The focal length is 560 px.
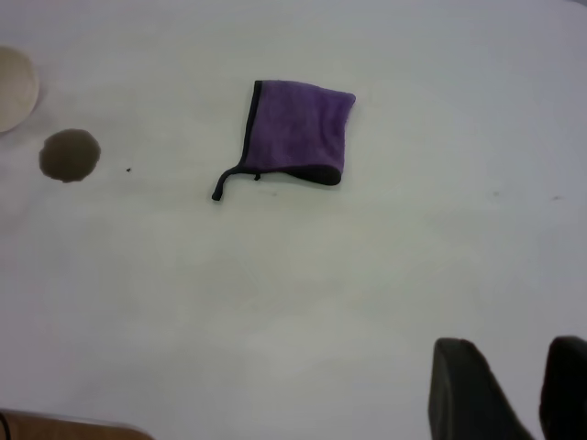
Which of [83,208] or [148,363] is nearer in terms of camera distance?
[148,363]

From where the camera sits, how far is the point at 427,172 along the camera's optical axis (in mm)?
573

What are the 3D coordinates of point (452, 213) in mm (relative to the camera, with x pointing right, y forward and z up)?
(161, 551, 11)

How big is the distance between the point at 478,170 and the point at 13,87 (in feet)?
1.634

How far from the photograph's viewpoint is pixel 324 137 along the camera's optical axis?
22.66 inches

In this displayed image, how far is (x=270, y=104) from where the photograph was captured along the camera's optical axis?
0.598m

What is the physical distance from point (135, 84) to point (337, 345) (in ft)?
1.185

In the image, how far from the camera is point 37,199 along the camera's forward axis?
0.547 m

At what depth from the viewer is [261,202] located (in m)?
0.551

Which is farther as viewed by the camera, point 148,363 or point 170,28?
point 170,28

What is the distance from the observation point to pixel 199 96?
0.614 m

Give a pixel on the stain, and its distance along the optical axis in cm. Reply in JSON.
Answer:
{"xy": [69, 154], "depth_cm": 57.3}

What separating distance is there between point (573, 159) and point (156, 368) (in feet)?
1.517

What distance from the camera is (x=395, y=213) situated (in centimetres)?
55.0

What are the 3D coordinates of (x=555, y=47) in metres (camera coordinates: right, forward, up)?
(0.313, 0.661, 0.209)

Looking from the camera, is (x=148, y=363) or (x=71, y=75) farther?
(x=71, y=75)

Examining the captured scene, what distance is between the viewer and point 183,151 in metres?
0.578

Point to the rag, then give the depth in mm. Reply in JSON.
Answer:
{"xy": [297, 133], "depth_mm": 578}

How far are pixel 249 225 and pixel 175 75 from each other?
0.211 meters
